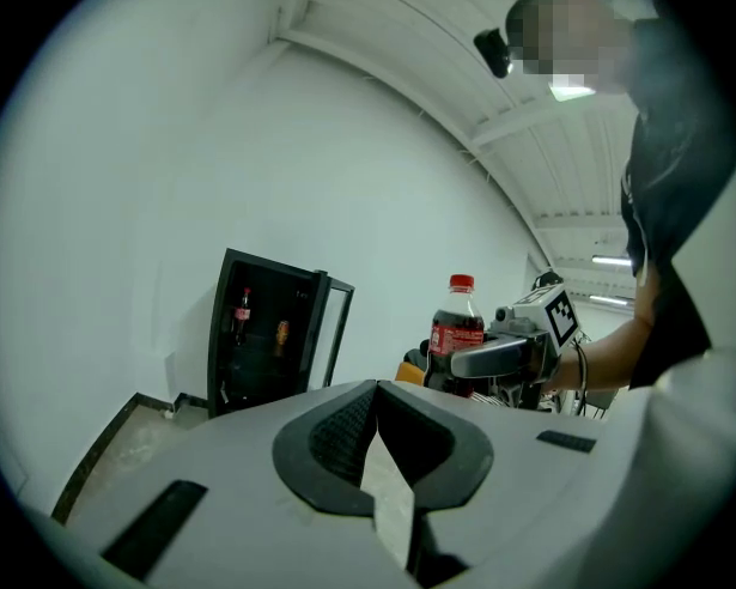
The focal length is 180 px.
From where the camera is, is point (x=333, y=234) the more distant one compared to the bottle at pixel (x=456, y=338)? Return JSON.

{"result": true}

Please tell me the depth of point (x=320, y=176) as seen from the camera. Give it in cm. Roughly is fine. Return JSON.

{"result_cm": 98}

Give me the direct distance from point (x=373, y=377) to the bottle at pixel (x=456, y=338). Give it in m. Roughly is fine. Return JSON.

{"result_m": 1.33}

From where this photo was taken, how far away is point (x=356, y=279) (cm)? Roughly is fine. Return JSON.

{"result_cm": 118}

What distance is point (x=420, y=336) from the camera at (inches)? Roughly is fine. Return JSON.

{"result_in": 59}

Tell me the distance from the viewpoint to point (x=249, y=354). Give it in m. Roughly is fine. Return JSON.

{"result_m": 0.80}

